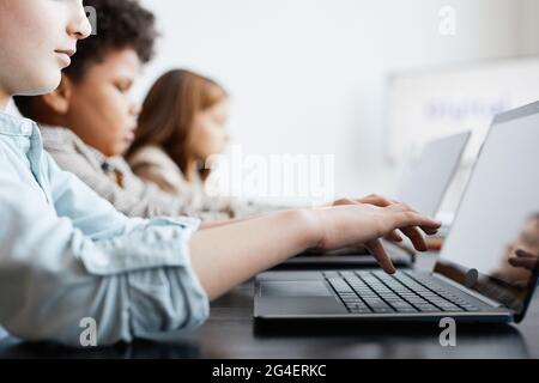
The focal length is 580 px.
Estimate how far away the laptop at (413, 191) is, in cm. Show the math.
Edges: (308, 267), (470, 131)
True size ≈ 32.9 cm
Apparent size = sqrt((470 - 308)^2 + (267 - 131)^2) = 212 px
Distance = focal length * true size / apparent size = 580 * 32.9 / 212 = 90.0 cm
